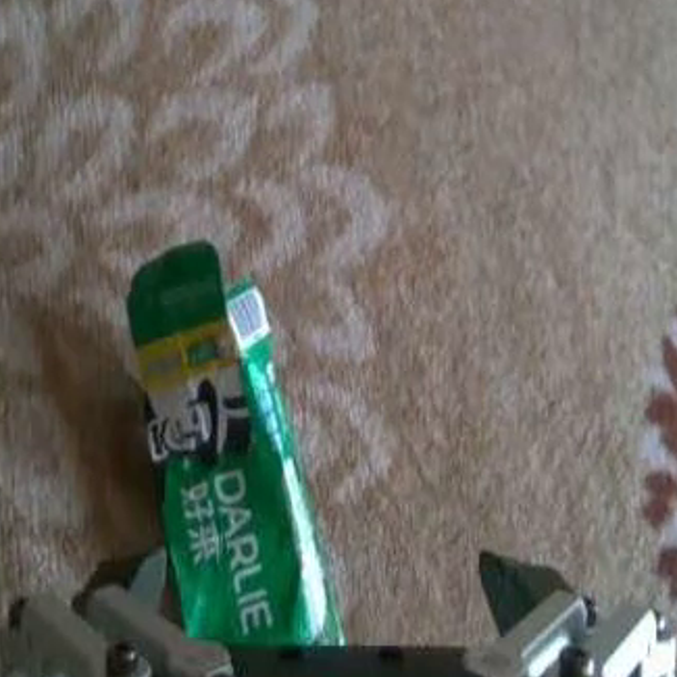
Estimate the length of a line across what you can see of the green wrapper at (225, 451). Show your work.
True span ≈ 5.5 cm
Opposite edges: (159, 467), (293, 436)
Span in pixels = √((293 - 159)² + (467 - 436)²) = 138 px
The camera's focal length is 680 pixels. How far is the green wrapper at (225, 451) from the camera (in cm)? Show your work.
Depth = focal length × true span / span in pixels = 680 × 5.5 / 138 = 27.1 cm
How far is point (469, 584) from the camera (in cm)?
33.3
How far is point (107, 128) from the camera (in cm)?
31.4
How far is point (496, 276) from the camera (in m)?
0.38
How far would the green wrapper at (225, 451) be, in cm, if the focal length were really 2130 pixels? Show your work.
Depth = focal length × true span / span in pixels = 2130 × 5.5 / 138 = 84.9 cm
